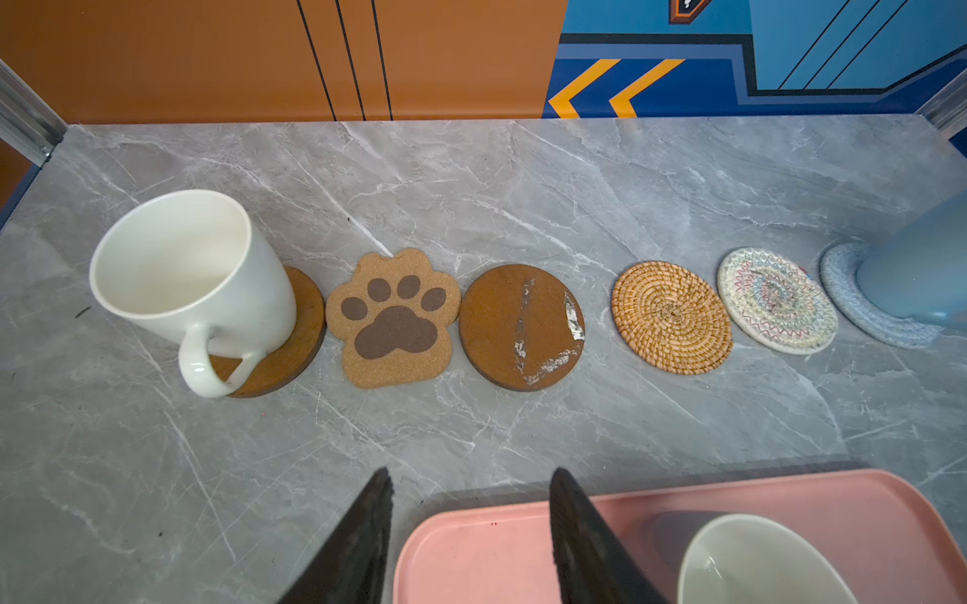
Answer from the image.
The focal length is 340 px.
Q1. how much to nudge the hand left or right for the brown disc seen at (522, 319)
Give it in mm. Reply in plain English.
A1. 47 mm to the right to line up with the brown disc seen at (522, 319).

Q2. Tell the distance of the fingers tips to the white mug seen at (186, 269). Give it in mm. Tell me briefly.
A2. My estimate: 252 mm.

Q3. How far is the cream woven coaster seen at (666, 307) from my fingertips? Give it in mm. Answer in a sentence.
A3. I'd put it at 288 mm.

Q4. how much to nudge the hand left or right for the white cup seen at (710, 556)
Give it in mm. Reply in plain English.
A4. Roughly 156 mm to the right for the white cup seen at (710, 556).

Q5. What's the remaining forward stroke to the white cup seen at (710, 556)? Give it in mm. Tell me briefly.
A5. About 62 mm along the axis.

Q6. How much approach distance remains between the fingertips and the brown disc seen at (522, 319)? Give it in mm. Tell me briefly.
A6. About 192 mm along the axis.

